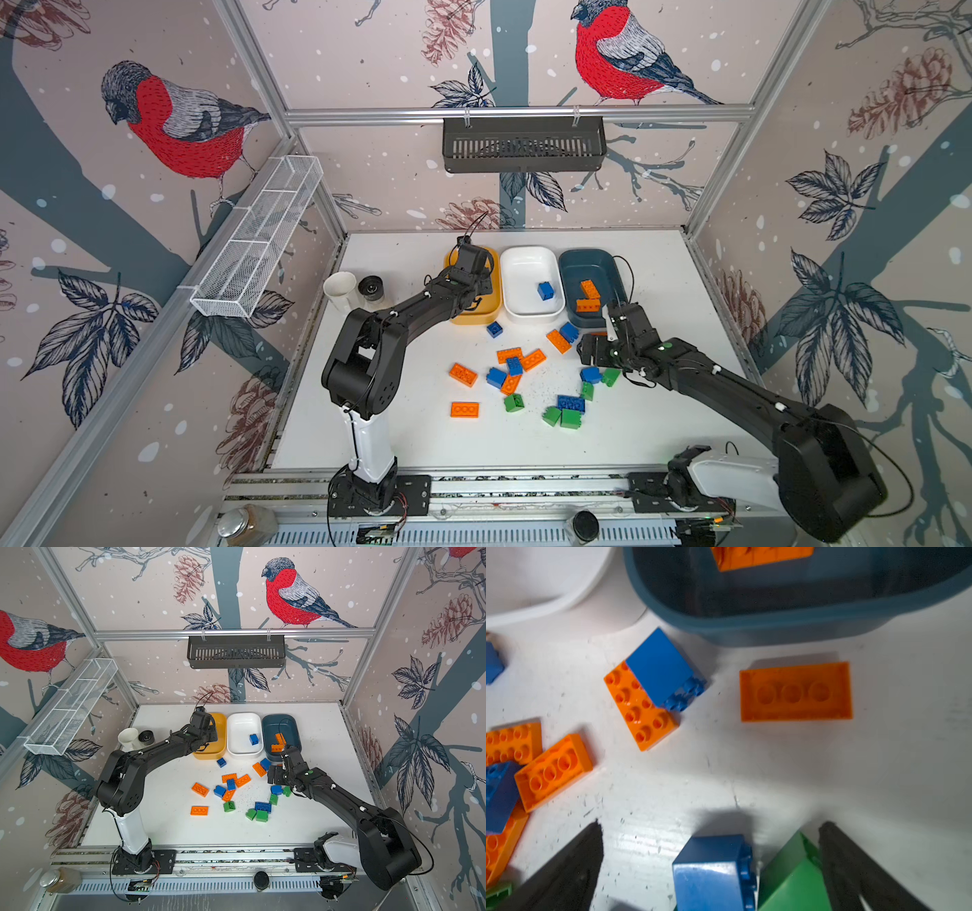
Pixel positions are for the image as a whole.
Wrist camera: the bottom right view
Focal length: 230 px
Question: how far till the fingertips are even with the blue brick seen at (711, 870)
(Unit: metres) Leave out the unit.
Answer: 0.013

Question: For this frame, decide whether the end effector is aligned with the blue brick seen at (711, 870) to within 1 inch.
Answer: no

